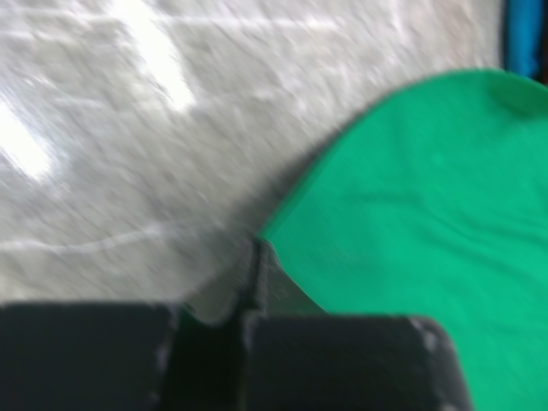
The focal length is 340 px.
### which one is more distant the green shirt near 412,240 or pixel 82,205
The green shirt near 412,240 is more distant.

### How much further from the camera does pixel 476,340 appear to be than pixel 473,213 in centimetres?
Depth difference is 6.1 centimetres.

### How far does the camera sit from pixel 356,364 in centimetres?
Approximately 3.0 centimetres.

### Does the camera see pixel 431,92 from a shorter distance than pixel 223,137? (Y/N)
N

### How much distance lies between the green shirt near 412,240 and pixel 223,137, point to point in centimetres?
The distance is about 16.1 centimetres.

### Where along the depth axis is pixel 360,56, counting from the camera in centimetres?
About 20.1 centimetres.

